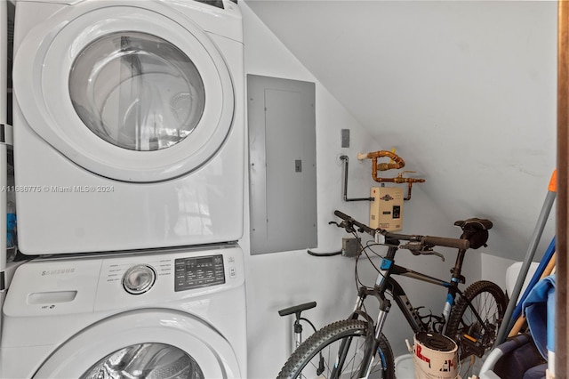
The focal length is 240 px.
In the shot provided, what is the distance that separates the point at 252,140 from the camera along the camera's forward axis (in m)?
1.30

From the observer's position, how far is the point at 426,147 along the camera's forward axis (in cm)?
138

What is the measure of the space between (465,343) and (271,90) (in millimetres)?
1797

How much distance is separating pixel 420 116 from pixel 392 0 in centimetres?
57

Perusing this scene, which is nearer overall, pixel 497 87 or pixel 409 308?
pixel 497 87

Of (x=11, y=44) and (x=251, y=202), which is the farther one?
(x=251, y=202)

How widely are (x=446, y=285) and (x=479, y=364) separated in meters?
0.63

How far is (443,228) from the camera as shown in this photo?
1.83 metres

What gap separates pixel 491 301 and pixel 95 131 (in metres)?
2.57

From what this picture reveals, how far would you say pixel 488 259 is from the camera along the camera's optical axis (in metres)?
1.83

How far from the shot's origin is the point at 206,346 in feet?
2.25

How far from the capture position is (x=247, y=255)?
50.9 inches

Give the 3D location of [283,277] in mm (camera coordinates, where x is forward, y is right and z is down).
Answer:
(1372, -8, 499)

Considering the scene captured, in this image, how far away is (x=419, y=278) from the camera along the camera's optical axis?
1.31 m

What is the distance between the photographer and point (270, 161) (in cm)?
133

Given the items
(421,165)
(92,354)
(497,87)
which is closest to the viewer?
(92,354)

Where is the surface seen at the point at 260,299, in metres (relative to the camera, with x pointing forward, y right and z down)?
(1.32, -0.13, 0.60)

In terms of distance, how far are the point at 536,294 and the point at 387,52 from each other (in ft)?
3.23

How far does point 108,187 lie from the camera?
725 millimetres

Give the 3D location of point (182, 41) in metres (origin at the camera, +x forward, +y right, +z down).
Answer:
(0.77, -0.33, -0.48)

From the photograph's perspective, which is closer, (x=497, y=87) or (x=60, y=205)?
(x=60, y=205)

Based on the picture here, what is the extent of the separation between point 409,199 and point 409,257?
42 centimetres

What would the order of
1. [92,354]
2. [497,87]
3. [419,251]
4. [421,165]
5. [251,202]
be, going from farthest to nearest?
[421,165] → [251,202] → [419,251] → [497,87] → [92,354]
